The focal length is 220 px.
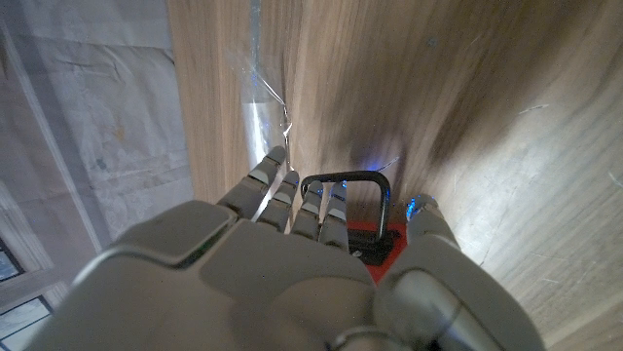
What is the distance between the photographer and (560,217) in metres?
0.134

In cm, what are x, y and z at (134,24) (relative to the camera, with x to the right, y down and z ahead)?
(-30.5, -24.6, 36.5)

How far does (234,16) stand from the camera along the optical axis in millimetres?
275

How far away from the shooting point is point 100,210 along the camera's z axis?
0.433m

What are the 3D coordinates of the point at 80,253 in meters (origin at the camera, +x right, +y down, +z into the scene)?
(-0.475, 0.133, 0.436)

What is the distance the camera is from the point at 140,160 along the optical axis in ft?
1.491

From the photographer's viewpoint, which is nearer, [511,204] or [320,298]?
[320,298]

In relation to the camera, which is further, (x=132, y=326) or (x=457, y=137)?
(x=457, y=137)

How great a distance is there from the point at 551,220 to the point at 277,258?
17.6cm

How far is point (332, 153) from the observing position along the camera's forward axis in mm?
236

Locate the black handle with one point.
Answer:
[365,177]

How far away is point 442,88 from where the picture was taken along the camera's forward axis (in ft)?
0.502

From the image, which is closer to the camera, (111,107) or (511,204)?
(511,204)

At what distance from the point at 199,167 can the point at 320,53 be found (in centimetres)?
41.7

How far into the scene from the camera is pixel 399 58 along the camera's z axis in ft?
0.543

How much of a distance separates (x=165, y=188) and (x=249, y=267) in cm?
57.4

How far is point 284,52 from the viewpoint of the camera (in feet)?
0.783

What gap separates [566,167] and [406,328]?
149 millimetres
